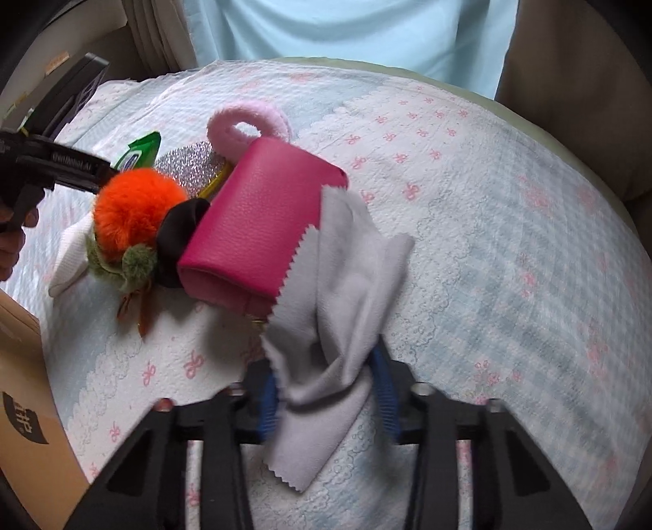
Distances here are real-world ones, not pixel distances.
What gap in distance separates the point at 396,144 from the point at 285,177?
0.445ft

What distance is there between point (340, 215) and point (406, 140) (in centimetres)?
14.6

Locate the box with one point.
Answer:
(25, 387)

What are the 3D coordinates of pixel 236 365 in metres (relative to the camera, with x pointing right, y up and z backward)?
(-0.049, -0.047, -0.124)

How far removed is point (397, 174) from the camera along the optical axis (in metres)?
0.180

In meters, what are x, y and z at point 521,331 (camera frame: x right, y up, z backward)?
(0.120, -0.032, -0.116)

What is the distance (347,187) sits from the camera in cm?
14.4

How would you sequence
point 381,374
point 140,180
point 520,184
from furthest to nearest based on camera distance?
point 520,184, point 140,180, point 381,374

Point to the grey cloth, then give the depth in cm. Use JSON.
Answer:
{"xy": [342, 310], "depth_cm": 10.5}

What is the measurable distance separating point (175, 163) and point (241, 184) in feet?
0.480

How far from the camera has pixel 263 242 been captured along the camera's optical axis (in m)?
0.102

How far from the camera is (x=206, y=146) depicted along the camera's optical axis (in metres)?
0.200

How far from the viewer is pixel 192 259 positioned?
94 mm

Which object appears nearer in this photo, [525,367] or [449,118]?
[525,367]

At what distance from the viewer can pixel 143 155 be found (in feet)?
0.532

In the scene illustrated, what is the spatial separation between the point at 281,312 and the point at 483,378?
0.111m

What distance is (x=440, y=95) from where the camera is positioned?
0.825 feet

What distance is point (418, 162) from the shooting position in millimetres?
187

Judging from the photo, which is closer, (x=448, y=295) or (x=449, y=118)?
(x=448, y=295)

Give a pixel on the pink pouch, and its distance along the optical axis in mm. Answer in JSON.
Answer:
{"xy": [257, 228], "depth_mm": 104}
